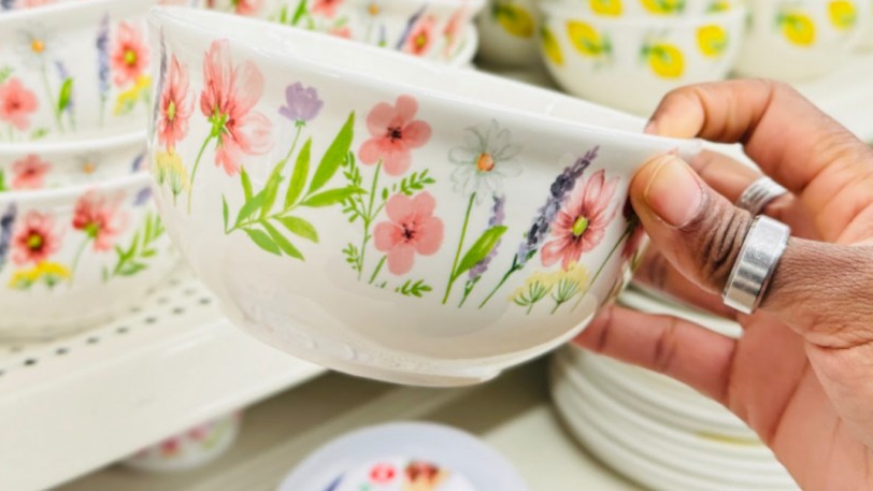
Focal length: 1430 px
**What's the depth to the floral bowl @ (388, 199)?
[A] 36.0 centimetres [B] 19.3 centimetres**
[A] 36.0 centimetres

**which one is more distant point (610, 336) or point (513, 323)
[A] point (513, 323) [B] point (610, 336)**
[B] point (610, 336)

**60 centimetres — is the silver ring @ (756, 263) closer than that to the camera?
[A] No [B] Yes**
[B] Yes

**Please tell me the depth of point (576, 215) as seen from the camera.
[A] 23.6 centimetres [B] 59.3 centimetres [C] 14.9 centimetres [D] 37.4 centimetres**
[D] 37.4 centimetres

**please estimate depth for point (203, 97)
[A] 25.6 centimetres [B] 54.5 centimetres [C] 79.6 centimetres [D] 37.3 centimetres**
[D] 37.3 centimetres

